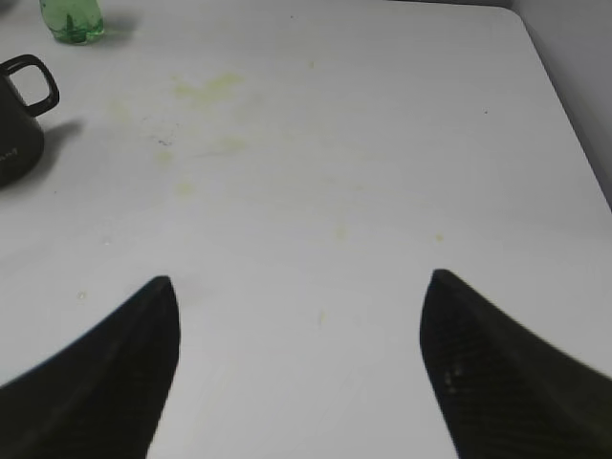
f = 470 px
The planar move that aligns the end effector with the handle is 22.7 centimeters left and 2.5 centimeters up.
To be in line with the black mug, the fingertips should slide 22.7 centimeters left.
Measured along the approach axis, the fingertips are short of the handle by 30.8 centimeters.
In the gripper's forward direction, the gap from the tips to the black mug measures 28.8 centimeters.
